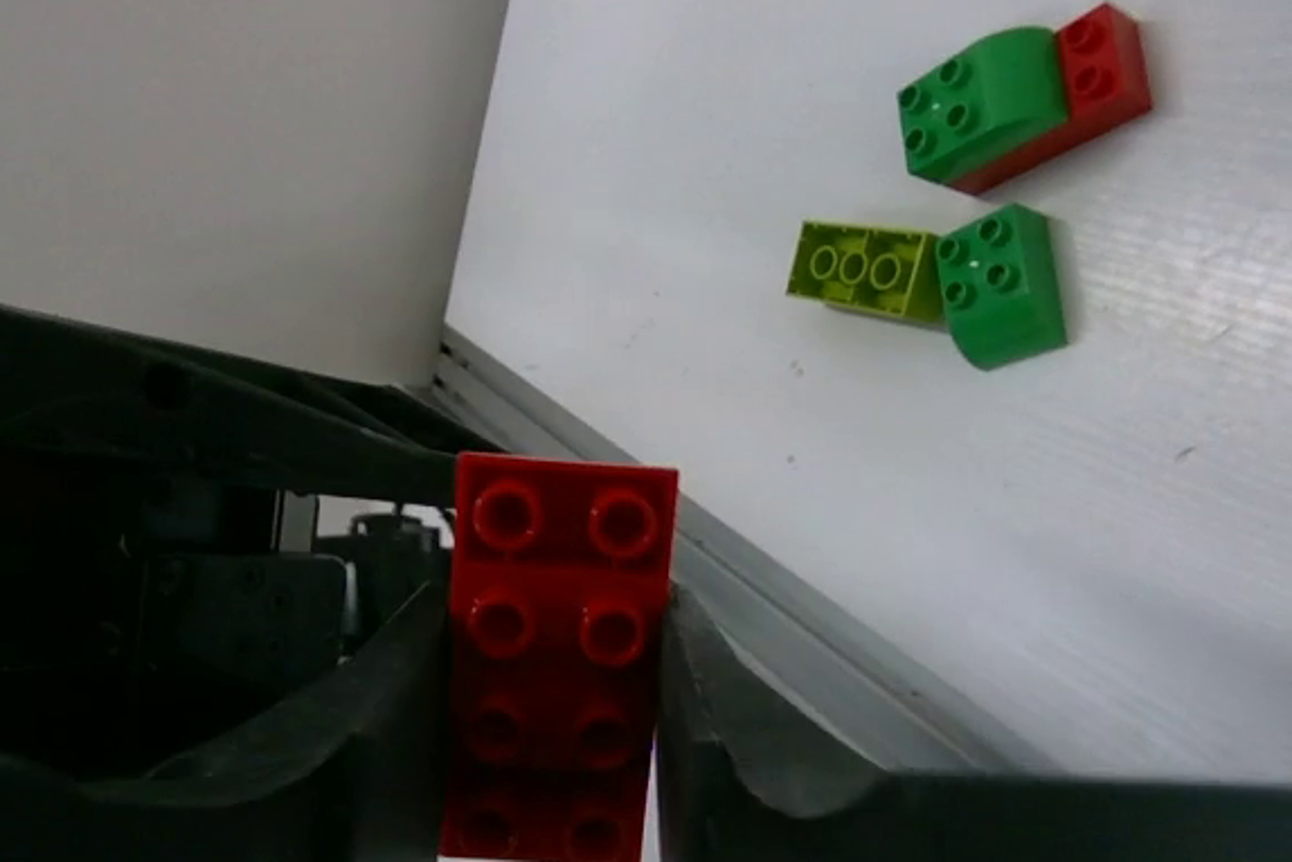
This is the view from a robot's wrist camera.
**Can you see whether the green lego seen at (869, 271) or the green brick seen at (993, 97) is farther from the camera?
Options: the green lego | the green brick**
the green lego

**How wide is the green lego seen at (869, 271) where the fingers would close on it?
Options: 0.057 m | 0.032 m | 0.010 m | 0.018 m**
0.032 m

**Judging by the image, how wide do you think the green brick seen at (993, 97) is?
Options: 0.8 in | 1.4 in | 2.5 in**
1.4 in

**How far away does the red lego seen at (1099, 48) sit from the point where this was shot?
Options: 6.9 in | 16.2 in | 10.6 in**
10.6 in

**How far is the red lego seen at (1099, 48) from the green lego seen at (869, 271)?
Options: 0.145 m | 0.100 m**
0.100 m

